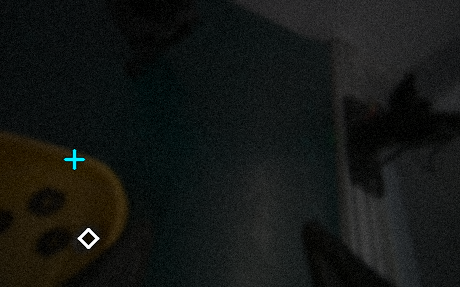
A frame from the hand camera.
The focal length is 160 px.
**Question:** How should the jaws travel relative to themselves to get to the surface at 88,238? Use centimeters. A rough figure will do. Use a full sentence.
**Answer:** The gripper-frame move from the fingertips to the surface at 88,238 is 15 cm left, 8 cm down and 5 cm forward.

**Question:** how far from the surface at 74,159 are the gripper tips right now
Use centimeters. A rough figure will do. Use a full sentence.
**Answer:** The separation between the fingertips and the surface at 74,159 measures 15 cm.

